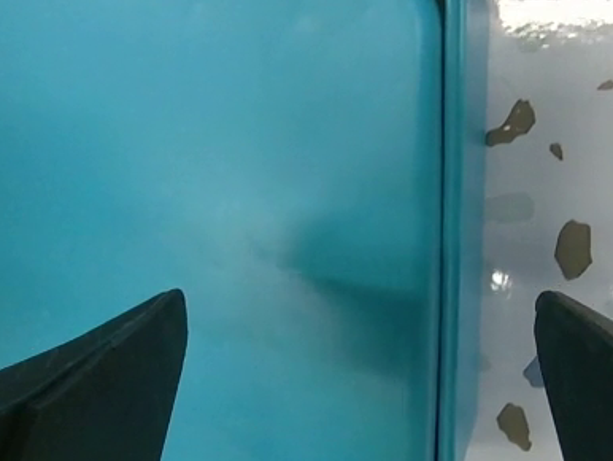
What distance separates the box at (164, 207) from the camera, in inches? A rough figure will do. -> 7 in
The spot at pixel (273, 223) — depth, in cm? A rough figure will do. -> 17 cm
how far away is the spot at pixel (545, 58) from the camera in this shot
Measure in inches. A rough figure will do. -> 8 in
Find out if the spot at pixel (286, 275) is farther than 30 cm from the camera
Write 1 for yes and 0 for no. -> 0
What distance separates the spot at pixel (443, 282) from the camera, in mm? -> 159 mm
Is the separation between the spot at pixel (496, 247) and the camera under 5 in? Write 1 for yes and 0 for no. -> 0
